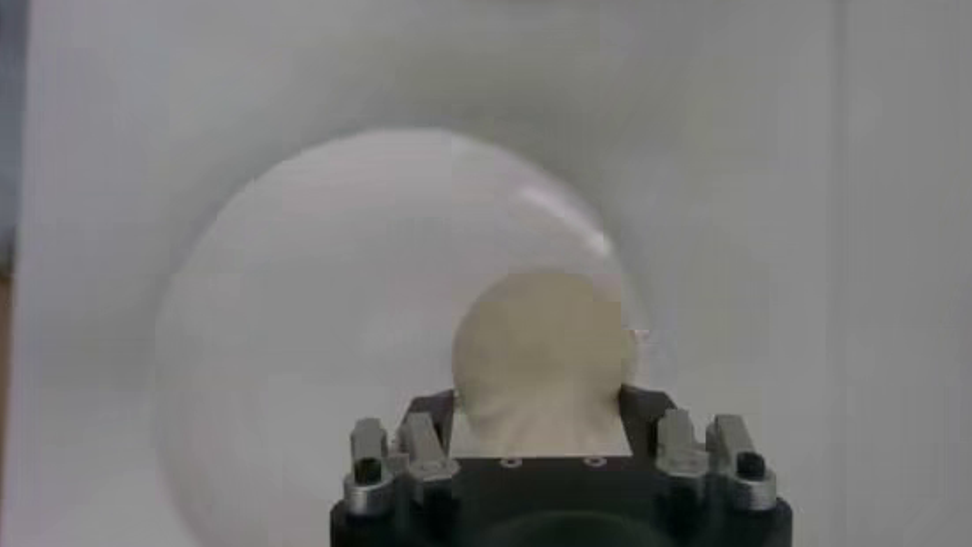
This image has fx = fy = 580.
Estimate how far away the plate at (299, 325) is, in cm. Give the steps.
True size ≈ 29.0 cm
Edge pixels: (168, 481), (541, 173)
Size in pixels = sqrt((541 - 168)^2 + (481 - 173)^2) = 484 px
Distance from the camera = focal length * true size / size in pixels = 580 * 29.0 / 484 = 34.8 cm
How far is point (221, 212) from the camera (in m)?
0.33
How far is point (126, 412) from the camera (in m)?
0.33
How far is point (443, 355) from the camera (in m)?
0.39
